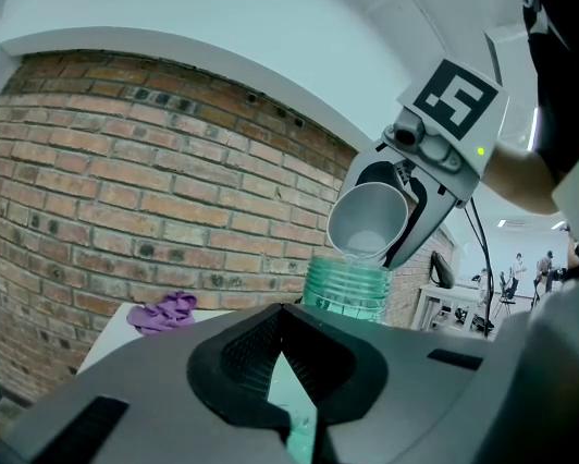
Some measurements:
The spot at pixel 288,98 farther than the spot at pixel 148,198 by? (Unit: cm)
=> 10.5 cm
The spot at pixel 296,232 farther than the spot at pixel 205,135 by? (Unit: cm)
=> 17.7 cm
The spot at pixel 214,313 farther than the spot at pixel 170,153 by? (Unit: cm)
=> 6.9 cm
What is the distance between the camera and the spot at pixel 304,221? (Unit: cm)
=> 58.1 cm
